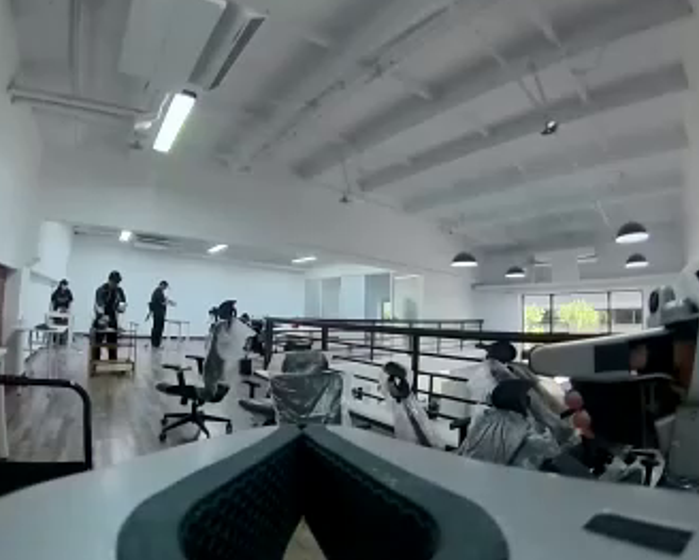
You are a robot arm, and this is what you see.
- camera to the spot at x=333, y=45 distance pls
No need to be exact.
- 2.5 m.
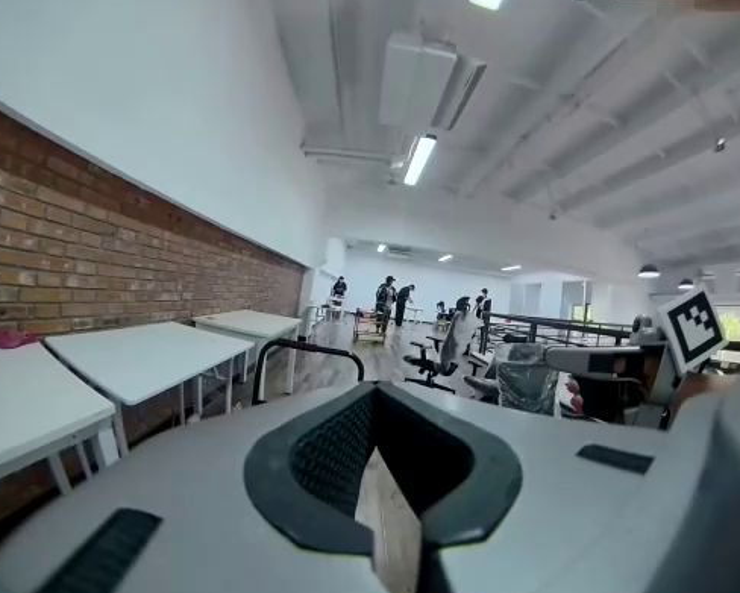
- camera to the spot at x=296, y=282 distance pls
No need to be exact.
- 3.8 m.
